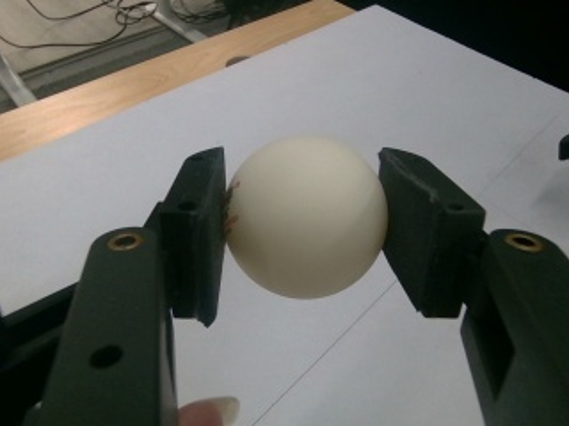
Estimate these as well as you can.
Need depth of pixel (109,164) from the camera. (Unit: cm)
about 33.8 centimeters
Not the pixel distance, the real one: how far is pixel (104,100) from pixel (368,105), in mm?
about 298 millimeters
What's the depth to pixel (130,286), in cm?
about 6.4 centimeters
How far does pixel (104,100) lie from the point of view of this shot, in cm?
about 43.3 centimeters
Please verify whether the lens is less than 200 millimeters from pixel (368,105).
no
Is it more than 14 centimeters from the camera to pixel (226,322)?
yes
